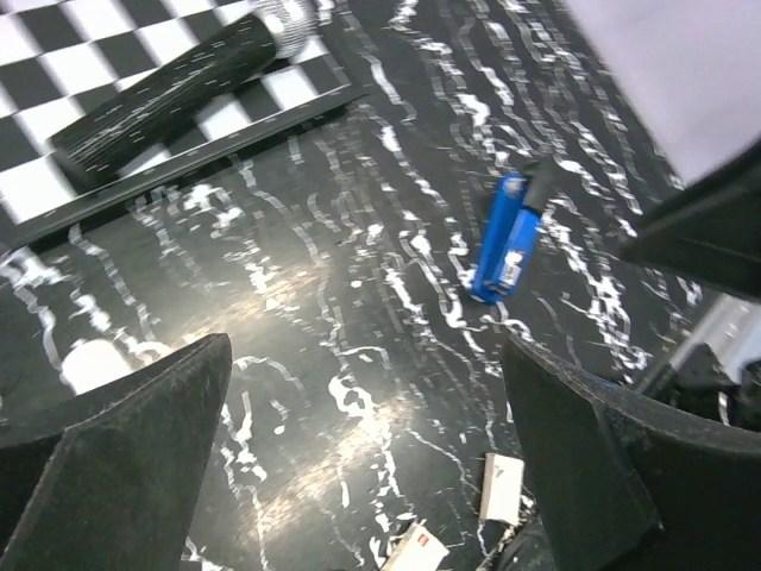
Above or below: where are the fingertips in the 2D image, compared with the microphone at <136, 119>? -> In the 2D image, the fingertips are below the microphone at <136, 119>.
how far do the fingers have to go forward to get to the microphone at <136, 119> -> About 21.1 cm along the axis.
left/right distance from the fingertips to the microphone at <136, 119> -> About 16.1 cm to the left.
